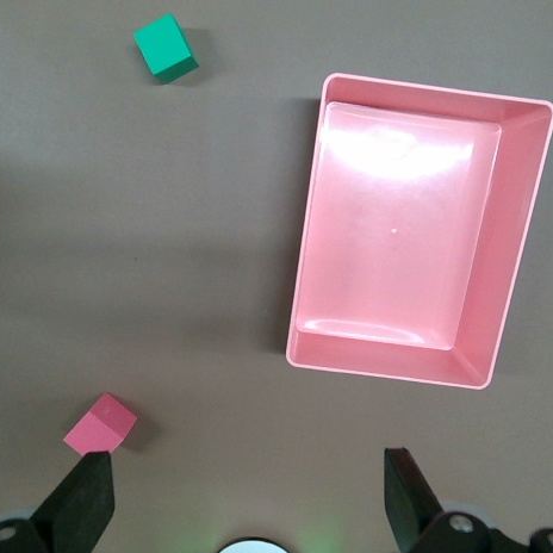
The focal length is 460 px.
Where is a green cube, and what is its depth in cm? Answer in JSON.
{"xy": [163, 47], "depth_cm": 51.5}
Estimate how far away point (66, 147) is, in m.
0.589
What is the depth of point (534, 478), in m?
0.679
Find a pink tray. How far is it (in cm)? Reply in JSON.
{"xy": [426, 173], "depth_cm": 58.1}
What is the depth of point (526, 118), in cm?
51.4
